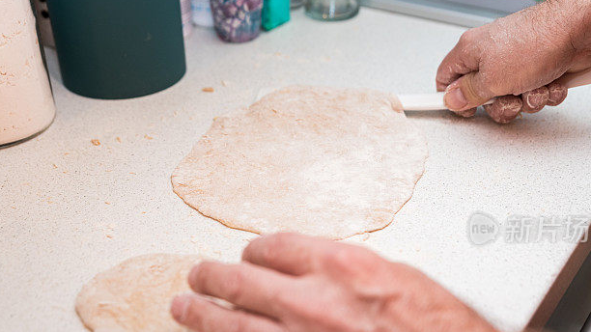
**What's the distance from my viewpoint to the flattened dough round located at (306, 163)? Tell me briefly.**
68.2 cm.

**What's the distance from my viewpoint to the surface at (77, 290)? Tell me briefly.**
58.4 cm.

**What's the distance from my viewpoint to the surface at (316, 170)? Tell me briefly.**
67.6 cm.

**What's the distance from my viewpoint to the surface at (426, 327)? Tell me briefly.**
49.2 cm.

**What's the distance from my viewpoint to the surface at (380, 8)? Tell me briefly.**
94.6 cm.

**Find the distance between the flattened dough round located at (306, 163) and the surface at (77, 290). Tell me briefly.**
They're about 19.8 cm apart.

